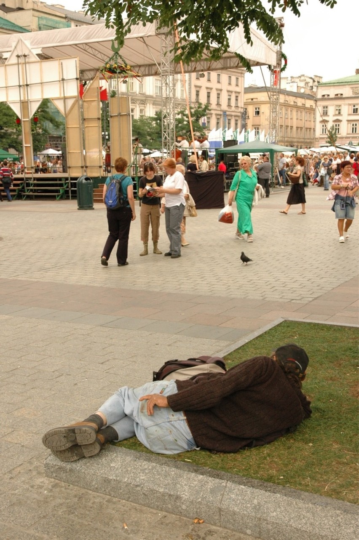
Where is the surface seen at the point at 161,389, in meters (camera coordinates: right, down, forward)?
(-0.11, 0.69, 3.47)

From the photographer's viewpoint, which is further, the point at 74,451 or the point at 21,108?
the point at 21,108

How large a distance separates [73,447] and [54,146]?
219ft

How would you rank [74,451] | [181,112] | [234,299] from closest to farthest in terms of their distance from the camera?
[74,451] < [234,299] < [181,112]

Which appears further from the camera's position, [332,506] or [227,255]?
[227,255]

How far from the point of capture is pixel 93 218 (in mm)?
18016

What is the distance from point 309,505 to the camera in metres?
2.74

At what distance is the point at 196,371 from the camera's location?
141 inches

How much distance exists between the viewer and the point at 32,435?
147 inches

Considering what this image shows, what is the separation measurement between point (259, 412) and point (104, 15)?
3490 mm

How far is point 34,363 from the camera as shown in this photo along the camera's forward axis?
5164mm

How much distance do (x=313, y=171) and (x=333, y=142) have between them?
18.1 m

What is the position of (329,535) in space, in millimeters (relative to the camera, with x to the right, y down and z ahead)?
(657, 1162, 2611)

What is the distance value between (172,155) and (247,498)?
2219 centimetres

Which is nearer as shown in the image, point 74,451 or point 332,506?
point 332,506

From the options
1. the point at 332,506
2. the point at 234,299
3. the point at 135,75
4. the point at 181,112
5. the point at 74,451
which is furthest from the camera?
the point at 181,112

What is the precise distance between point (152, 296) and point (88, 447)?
178 inches

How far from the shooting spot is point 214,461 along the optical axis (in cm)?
325

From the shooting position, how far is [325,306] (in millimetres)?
6996

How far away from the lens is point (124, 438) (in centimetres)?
350

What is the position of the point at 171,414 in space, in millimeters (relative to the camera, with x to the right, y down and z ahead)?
(-46, 804, 3316)

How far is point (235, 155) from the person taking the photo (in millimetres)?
30609

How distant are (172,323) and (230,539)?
373 centimetres
